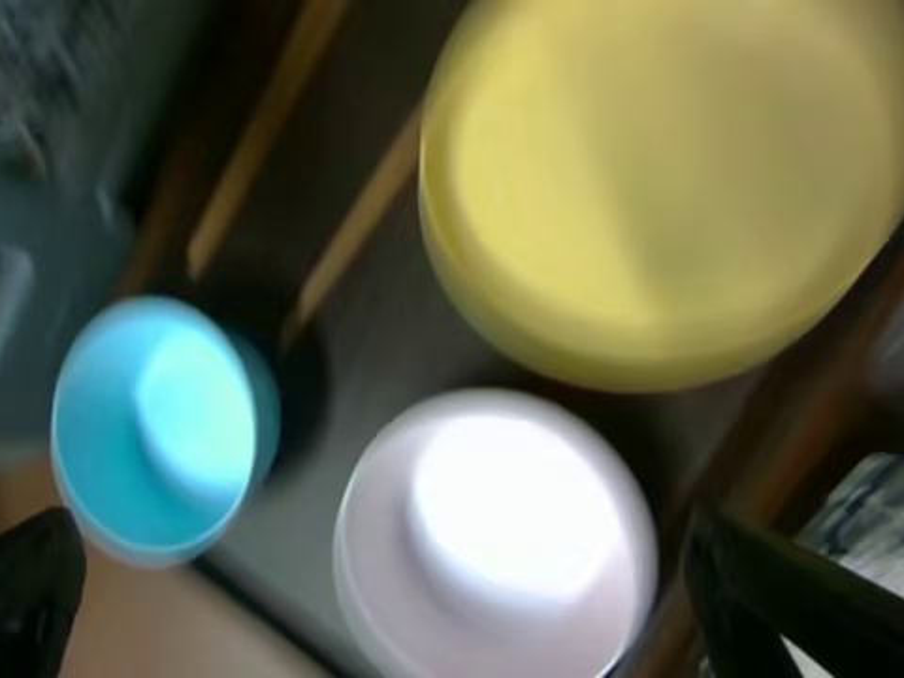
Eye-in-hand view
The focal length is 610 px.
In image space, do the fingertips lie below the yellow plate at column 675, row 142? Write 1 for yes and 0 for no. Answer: 1
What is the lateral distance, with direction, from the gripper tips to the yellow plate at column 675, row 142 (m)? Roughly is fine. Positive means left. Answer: -0.13
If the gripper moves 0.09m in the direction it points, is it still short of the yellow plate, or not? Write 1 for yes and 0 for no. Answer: 1
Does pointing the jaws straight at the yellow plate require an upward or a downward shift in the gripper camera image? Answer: up
